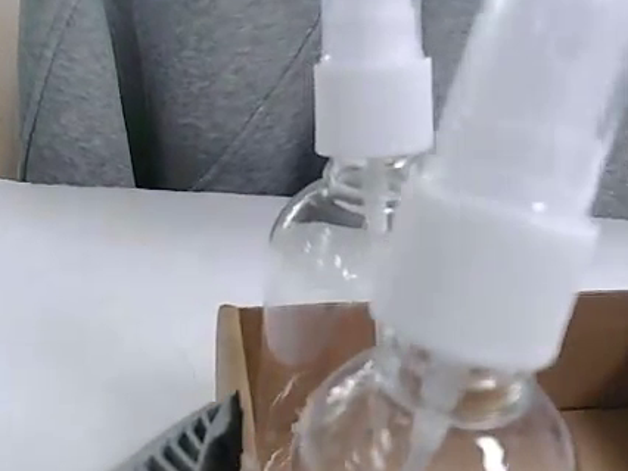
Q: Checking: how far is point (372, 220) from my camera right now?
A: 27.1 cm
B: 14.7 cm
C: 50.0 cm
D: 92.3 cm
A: B
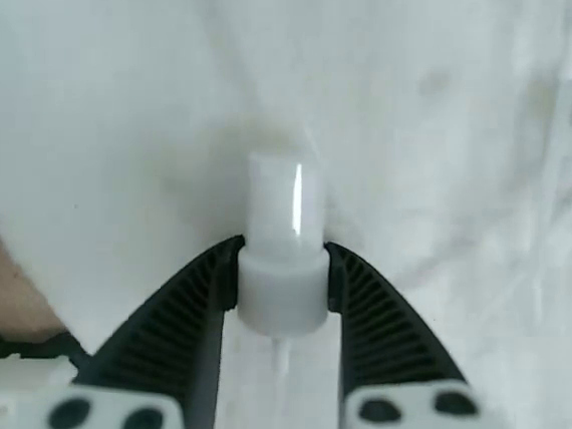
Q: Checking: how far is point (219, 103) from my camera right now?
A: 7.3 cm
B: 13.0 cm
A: B
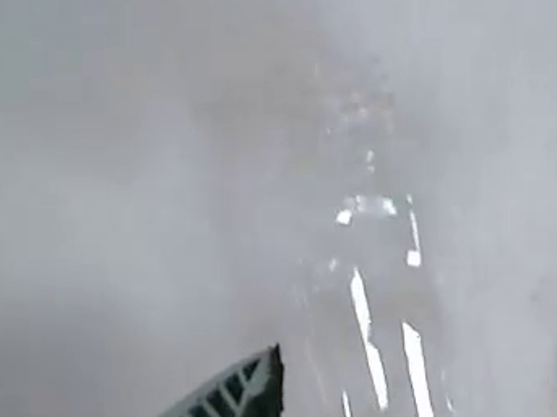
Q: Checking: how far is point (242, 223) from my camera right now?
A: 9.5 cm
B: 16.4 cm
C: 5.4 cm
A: B
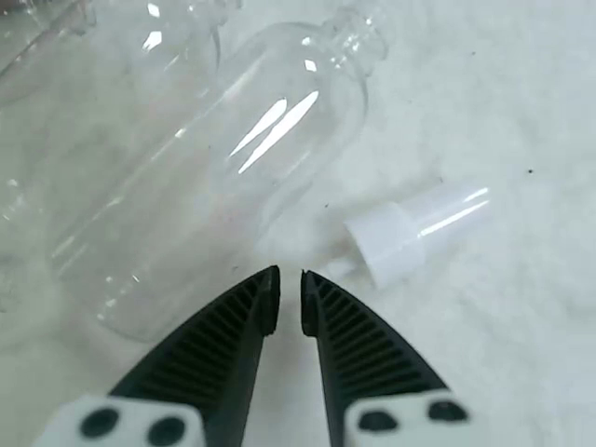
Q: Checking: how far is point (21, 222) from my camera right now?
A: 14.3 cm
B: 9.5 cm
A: A
